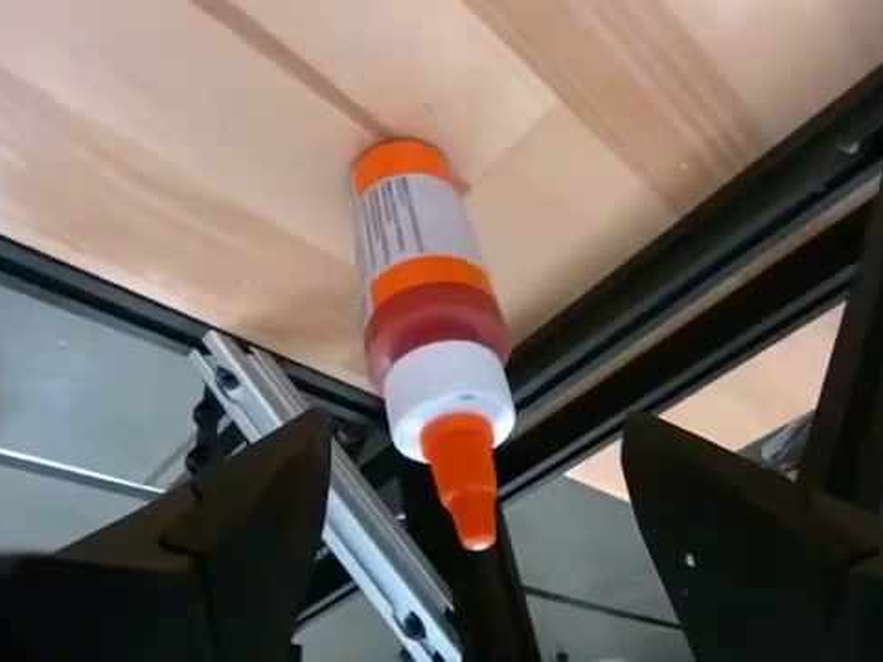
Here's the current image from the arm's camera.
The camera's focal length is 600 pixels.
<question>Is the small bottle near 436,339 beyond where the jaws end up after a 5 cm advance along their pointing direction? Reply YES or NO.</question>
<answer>NO</answer>
